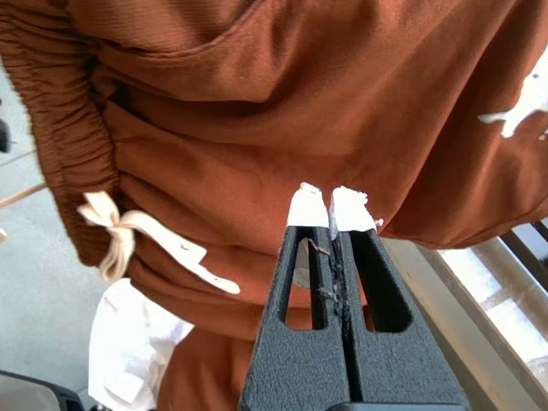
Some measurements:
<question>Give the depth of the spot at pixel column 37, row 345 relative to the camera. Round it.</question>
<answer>0.88 m</answer>
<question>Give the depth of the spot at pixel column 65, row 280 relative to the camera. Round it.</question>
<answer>0.94 m</answer>
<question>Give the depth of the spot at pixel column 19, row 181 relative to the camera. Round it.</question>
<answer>1.07 m</answer>
